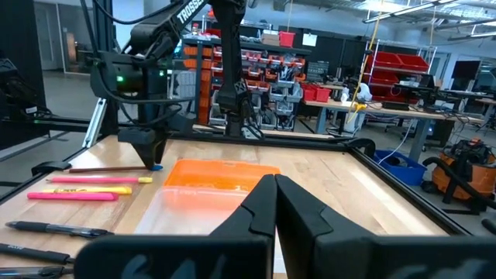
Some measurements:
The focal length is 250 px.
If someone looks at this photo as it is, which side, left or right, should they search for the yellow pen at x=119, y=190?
left
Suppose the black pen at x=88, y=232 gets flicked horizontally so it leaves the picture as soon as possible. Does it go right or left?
left
